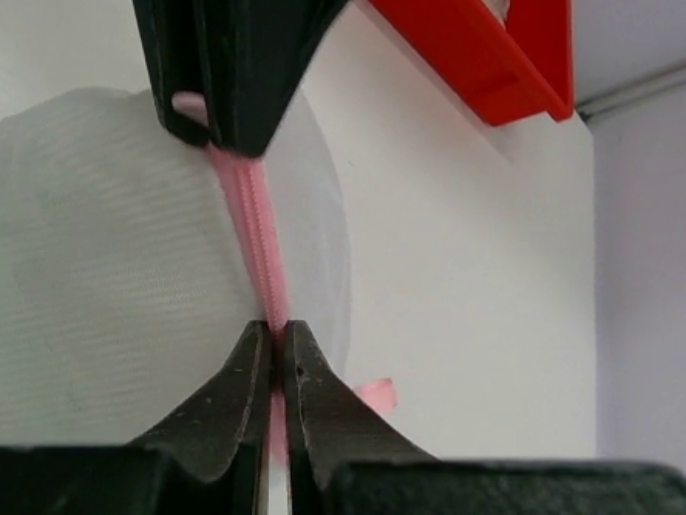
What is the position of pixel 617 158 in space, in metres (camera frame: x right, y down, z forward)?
(0.371, -0.134, 0.851)

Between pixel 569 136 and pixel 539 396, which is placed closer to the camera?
pixel 539 396

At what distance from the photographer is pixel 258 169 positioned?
11.9 centimetres

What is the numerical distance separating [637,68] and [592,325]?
36.9cm

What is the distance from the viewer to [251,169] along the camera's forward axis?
0.387 ft

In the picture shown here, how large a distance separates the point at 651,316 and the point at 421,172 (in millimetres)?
380

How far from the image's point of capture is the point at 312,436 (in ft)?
0.274

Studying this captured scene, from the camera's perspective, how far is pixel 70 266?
177 mm

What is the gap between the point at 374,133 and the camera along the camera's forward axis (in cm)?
47.4

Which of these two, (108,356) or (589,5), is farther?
(589,5)

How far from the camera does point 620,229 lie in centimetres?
79.7

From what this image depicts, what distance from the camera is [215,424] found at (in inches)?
3.43

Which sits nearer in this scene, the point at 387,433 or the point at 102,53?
the point at 387,433

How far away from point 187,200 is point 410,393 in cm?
32.0

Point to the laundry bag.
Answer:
[31,272]

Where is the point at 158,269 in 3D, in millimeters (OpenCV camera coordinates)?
(-50, 3, 162)

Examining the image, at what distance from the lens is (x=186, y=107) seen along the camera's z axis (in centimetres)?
11.2

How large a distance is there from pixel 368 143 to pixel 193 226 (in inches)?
12.89
